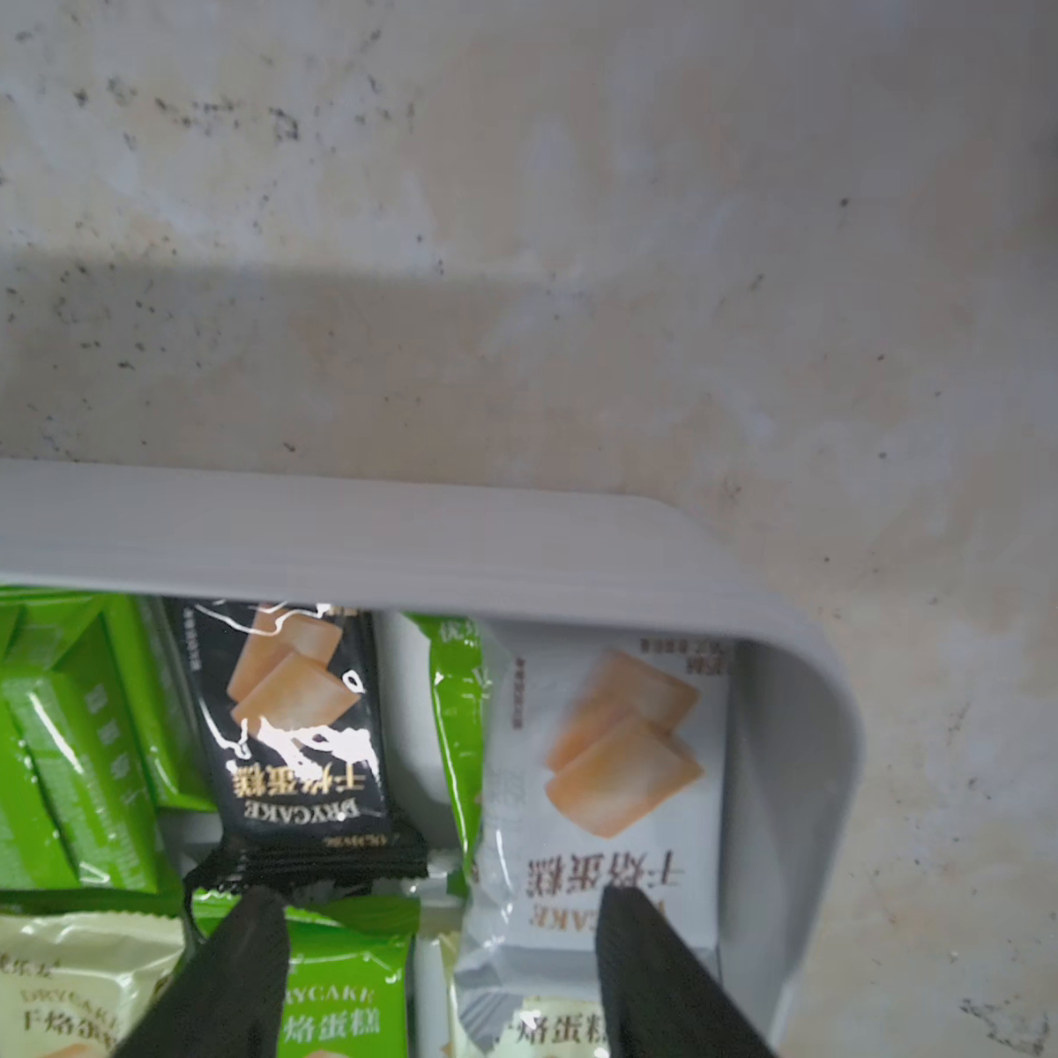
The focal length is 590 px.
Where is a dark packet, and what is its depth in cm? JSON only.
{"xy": [277, 659], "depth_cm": 12.5}
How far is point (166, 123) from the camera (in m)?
0.11
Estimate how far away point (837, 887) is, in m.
0.16
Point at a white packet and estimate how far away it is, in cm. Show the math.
Position in the image: (607, 711)
Edge pixels: (482, 834), (718, 852)
Size in the image = sqrt((718 - 482)^2 + (852 - 834)^2) = 237 px
Actual size ≈ 4.5 cm
Distance from the camera = focal length * actual size / size in the image = 590 * 4.5 / 237 = 11.2 cm
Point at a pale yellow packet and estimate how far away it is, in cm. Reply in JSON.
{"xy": [71, 975], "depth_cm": 13.7}
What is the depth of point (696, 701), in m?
0.10
